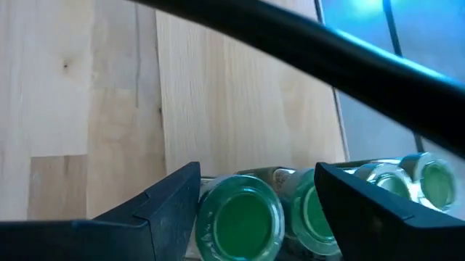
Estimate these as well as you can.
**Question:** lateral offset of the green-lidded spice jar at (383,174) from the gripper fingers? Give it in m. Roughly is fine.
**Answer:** right: 0.08 m

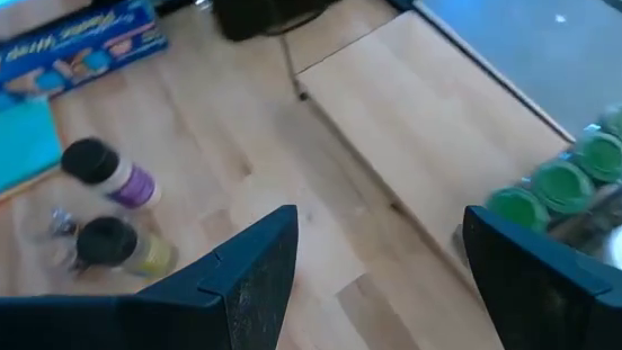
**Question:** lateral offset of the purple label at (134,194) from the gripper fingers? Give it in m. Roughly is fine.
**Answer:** left: 0.25 m

